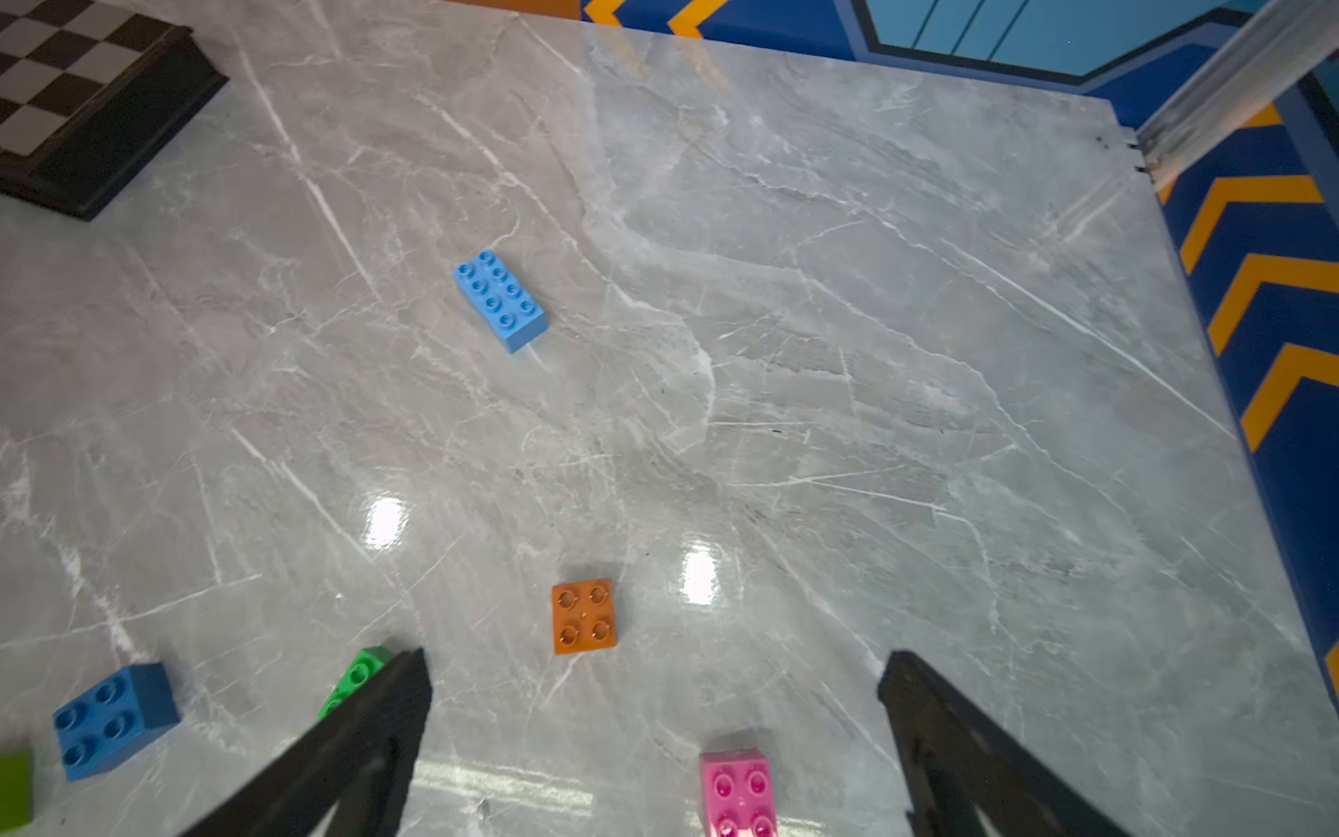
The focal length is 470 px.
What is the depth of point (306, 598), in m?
0.259
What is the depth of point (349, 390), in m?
0.304
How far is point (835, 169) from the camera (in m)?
0.403
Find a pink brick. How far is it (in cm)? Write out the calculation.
Location: (736, 774)
Opposite edges: (703, 798), (772, 792)
Size in pixels = √((772 - 703)² + (798 - 792)²) = 69 px
True size ≈ 3.2 cm
Depth = focal length × true size / size in pixels = 470 × 3.2 / 69 = 21.8 cm
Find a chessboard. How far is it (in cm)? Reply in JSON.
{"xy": [109, 77], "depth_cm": 34.1}
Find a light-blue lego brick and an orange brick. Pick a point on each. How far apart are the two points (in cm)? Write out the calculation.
Light-blue lego brick: pixel (513, 315), depth ≈ 31.0 cm
Orange brick: pixel (583, 602), depth ≈ 24.9 cm
Difference across the image ≈ 16.3 cm
Depth difference = 31.0 - 24.9 = 6.1 cm
Total distance = √(difference across the image² + depth difference²) = √(16.3² + 6.1²) = 17.4 cm
